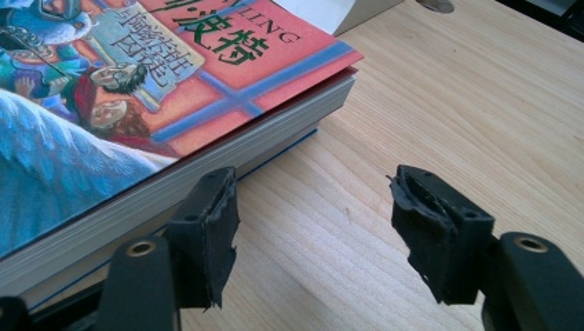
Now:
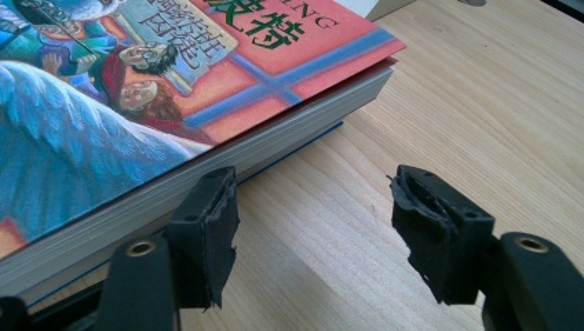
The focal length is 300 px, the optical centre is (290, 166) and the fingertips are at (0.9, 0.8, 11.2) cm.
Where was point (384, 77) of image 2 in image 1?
[347, 86]
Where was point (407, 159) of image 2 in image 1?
[380, 162]
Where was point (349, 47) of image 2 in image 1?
[309, 60]
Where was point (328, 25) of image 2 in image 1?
[291, 40]
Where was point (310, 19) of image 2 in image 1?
[274, 35]
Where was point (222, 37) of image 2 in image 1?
[190, 56]
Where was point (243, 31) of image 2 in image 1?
[210, 48]
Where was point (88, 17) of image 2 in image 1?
[61, 41]
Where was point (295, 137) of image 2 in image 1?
[262, 146]
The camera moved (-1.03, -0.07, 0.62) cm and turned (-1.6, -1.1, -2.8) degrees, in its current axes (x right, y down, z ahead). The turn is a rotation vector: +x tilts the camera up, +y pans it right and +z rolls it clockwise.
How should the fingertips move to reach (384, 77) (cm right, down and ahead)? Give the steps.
In image 1: (347, 86)
Lens distortion: small
Corrected for the turn = (347, 86) rotated by (1.6, 1.1, 2.8) degrees = (358, 80)
Disparity in x = 358 − 384 = -26 px
Pixels from centre = 358 − 290 = 68 px
Depth = (focal length × move right − pixels from centre × move ahead) / disparity = (300 × (-1.03) − 68 × 0.62) / (-26) = (-309 − 42.16) / (-26) = -351.16 / (-26) = 13.5 cm
Right of the camera = (x − centre x) × depth / focal length = (384 − 290) × 13.5 / 300 = 4.2 cm
Down from the camera = (y − centre y) × depth / focal length = (77 − 166) × 13.5 / 300 = -4.0 cm
From the fingertips = (right, down, depth) − fingertips = (4.2, -4.0, 13.5) − (0.9, 0.8, 11.2) = (3.3, -4.8, 2.3) cm
Between the fingers? no
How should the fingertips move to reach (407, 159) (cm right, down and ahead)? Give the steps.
In image 1: (380, 162)
Lens distortion: small
Corrected for the turn = (380, 162) rotated by (1.6, 1.1, 2.8) degrees = (387, 158)
Disparity in x = 387 − 407 = -20 px
Pixels from centre = 387 − 290 = 97 px
Depth = (focal length × move right − pixels from centre × move ahead) / disparity = (300 × (-1.03) − 97 × 0.62) / (-20) = (-309 − 60.14) / (-20) = -369.14 / (-20) = 18.5 cm
Right of the camera = (x − centre x) × depth / focal length = (407 − 290) × 18.5 / 300 = 7.2 cm
Down from the camera = (y − centre y) × depth / focal length = (159 − 166) × 18.5 / 300 = -0.4 cm
From the fingertips = (right, down, depth) − fingertips = (7.2, -0.4, 18.5) − (0.9, 0.8, 11.2) = (6.3, -1.2, 7.3) cm
Between the fingers? no
